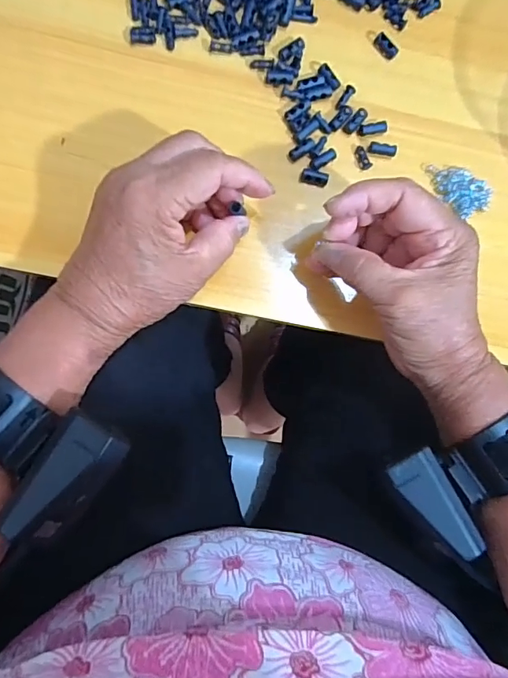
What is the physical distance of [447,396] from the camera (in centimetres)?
27.4

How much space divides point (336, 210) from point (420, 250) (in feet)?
0.18

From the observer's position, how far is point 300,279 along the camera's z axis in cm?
32.6

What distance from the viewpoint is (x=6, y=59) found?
312mm

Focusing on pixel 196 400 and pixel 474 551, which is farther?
pixel 196 400

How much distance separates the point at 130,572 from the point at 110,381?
11.9 centimetres

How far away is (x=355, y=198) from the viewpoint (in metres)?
0.26

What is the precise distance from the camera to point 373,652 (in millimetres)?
209

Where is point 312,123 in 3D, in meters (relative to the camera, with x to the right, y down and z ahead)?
(0.040, -0.148, 0.326)

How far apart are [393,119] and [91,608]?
365 millimetres

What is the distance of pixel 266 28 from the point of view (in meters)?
0.33

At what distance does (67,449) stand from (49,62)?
0.837 ft

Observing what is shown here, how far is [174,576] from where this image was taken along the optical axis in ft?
0.88

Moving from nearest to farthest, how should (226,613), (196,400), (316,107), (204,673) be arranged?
(204,673) < (226,613) < (316,107) < (196,400)

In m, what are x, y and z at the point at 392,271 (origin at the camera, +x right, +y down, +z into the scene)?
(0.077, -0.038, 0.265)

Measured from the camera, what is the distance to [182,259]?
0.27m

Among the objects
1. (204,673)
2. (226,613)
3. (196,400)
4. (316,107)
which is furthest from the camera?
(196,400)

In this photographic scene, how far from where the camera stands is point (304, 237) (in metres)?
0.32

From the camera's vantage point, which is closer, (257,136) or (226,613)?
(226,613)

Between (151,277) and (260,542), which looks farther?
(260,542)

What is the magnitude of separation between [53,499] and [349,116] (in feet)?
0.99

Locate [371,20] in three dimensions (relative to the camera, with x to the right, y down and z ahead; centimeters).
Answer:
(8.4, -22.6, 33.7)

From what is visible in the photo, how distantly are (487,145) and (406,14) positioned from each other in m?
0.11
